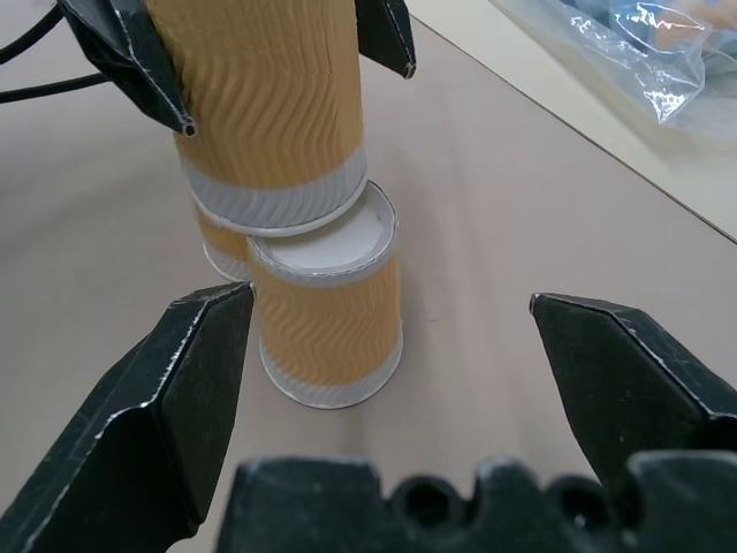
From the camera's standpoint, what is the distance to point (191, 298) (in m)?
0.079

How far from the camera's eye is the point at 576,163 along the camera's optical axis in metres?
0.302

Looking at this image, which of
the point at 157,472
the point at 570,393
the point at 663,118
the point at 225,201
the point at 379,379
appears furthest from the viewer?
the point at 663,118

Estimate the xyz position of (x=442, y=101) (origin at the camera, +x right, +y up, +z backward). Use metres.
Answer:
(0.061, 0.132, -0.344)

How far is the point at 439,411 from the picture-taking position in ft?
0.654

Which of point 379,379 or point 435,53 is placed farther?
point 435,53

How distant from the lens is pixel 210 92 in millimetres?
112

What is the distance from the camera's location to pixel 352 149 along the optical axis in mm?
142

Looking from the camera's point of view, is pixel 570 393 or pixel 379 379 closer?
pixel 570 393

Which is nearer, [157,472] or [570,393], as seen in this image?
[157,472]

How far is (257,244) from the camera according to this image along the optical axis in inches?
5.85

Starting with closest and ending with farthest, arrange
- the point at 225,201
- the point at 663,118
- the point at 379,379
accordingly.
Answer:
the point at 225,201 → the point at 379,379 → the point at 663,118

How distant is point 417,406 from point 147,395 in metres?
0.158

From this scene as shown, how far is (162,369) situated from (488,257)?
21.5 cm

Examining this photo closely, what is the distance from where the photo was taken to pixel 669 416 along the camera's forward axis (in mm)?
62

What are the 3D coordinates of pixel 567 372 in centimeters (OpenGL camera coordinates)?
(4.1, -1.9, -9.0)

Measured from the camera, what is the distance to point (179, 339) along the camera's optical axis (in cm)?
6.8

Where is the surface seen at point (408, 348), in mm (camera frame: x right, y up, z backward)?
(22, -35, -218)

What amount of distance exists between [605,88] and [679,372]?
0.345 meters

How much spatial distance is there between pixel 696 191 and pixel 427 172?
0.169 m

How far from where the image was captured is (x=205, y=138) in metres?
0.123

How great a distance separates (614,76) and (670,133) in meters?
0.061

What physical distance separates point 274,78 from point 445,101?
10.27 inches
